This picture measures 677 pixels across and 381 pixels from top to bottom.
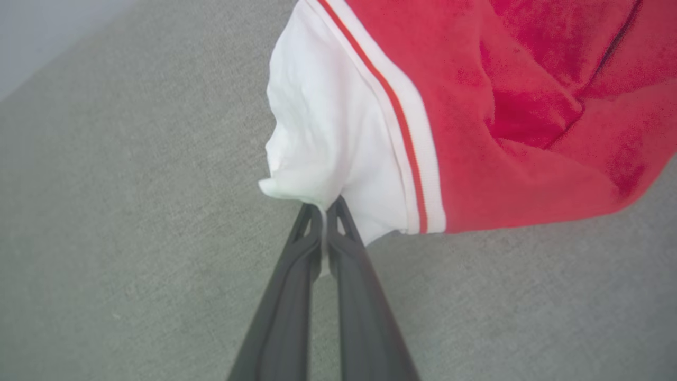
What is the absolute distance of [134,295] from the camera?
6.52 inches

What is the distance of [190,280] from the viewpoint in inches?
6.42

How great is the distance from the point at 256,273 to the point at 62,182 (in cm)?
18.2

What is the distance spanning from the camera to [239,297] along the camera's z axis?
0.158 meters

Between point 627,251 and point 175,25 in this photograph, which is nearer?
point 627,251

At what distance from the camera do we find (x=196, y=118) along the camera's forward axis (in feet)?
0.622

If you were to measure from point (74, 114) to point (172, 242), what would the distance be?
0.160 metres

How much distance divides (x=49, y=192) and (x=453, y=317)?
1.017 feet

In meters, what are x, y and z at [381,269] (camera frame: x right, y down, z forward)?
(0.025, 0.053, 0.154)

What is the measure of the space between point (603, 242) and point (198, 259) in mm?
251

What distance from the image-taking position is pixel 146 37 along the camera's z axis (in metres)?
0.225

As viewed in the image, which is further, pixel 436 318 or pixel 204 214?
pixel 204 214

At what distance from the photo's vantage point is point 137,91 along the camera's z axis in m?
0.206

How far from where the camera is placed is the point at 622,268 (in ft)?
0.479

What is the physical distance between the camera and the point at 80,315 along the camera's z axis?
0.553 ft

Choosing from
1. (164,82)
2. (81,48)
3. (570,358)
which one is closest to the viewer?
(570,358)

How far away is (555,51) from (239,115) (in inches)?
8.17

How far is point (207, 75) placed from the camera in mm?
198

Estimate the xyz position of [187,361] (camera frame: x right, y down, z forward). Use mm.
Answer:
(-93, 112, 154)

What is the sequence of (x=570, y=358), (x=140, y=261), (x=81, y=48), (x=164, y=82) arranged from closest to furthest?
(x=570, y=358) → (x=140, y=261) → (x=164, y=82) → (x=81, y=48)

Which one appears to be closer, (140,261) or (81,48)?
(140,261)

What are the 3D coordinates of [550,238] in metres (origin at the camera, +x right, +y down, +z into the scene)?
(0.126, 0.035, 0.151)

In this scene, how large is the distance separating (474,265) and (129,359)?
0.739 ft
